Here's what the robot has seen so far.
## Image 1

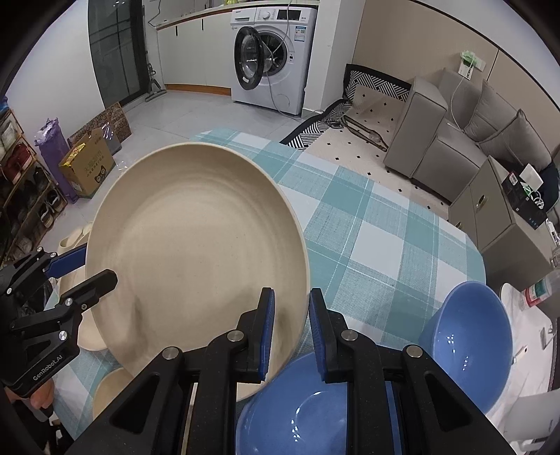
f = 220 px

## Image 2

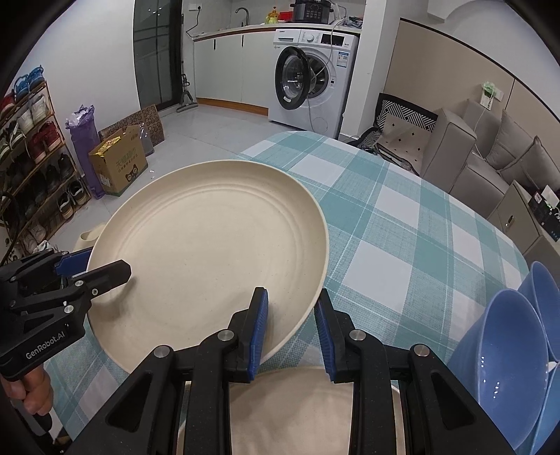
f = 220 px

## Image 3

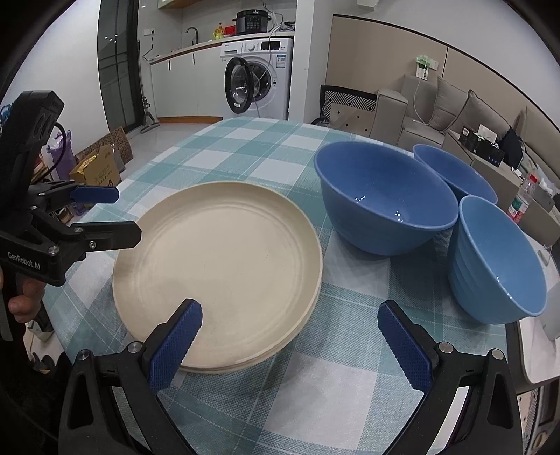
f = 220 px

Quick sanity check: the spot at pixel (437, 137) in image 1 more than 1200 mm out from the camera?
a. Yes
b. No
b
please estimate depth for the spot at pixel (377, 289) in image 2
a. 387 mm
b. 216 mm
b
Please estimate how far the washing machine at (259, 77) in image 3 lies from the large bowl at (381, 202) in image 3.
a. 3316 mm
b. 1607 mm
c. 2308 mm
b
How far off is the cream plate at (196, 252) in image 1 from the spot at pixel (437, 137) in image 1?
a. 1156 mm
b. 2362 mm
a
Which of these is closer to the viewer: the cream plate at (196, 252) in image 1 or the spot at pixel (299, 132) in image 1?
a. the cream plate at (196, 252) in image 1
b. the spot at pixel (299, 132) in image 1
a
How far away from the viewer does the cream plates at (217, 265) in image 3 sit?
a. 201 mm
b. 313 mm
a
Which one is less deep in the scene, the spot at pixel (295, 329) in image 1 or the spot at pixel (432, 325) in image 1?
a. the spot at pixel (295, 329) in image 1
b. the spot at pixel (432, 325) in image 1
a
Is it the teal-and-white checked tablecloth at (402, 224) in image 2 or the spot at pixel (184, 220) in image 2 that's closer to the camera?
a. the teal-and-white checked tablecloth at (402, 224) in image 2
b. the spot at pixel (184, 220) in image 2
b
